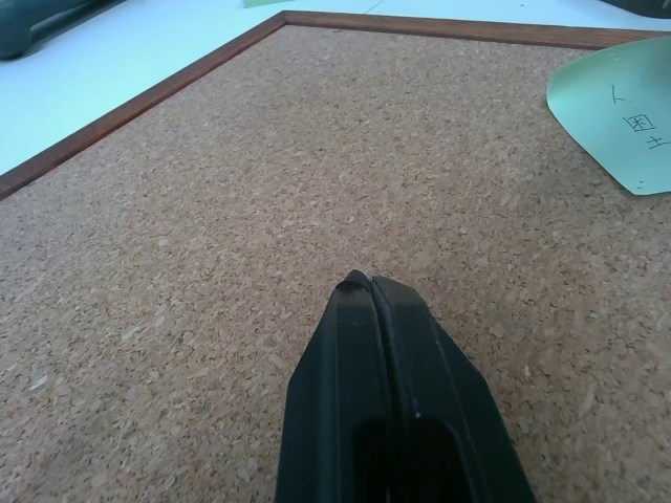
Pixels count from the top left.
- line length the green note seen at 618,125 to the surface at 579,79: 2.9 cm
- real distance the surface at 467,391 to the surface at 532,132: 11.5 cm
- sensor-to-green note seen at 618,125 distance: 13.9 cm
